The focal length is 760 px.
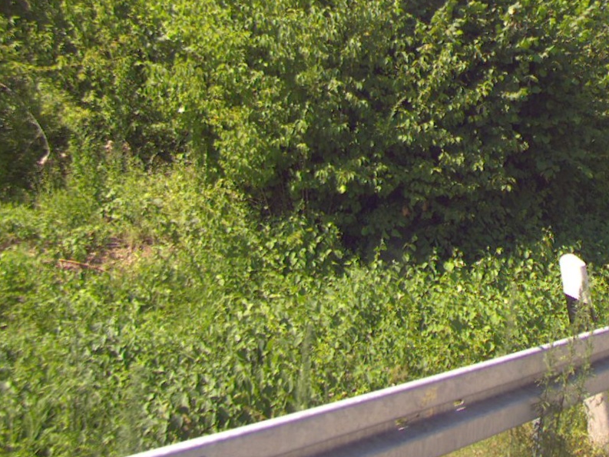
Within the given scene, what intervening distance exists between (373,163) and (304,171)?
1284mm

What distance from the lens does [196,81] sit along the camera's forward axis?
8227mm

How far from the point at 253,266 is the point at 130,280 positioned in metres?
1.06

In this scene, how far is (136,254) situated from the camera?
287 inches

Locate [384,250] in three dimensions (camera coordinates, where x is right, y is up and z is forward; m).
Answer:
(0.84, -0.22, 7.93)

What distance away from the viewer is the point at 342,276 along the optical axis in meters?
7.17

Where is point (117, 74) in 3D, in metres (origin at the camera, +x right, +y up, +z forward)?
(-2.69, 2.15, 11.17)

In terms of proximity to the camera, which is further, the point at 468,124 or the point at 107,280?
the point at 468,124

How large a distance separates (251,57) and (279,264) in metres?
2.39

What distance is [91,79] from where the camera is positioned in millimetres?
11794

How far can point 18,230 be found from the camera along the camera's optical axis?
718 cm

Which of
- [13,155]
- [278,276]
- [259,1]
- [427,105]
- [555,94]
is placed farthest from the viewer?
[13,155]

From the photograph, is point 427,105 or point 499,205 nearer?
point 427,105

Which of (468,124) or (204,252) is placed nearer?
(204,252)

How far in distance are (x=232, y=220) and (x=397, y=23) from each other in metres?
3.03

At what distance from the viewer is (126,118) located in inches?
476

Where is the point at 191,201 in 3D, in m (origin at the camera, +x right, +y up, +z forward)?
(-1.04, 0.25, 7.27)

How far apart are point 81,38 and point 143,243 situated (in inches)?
211

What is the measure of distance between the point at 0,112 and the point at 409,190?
5827mm

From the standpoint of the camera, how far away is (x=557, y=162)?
33.3ft

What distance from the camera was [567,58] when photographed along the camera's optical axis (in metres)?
9.23

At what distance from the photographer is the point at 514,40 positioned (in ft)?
26.6

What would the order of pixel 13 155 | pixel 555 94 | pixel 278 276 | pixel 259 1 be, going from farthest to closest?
1. pixel 13 155
2. pixel 555 94
3. pixel 259 1
4. pixel 278 276
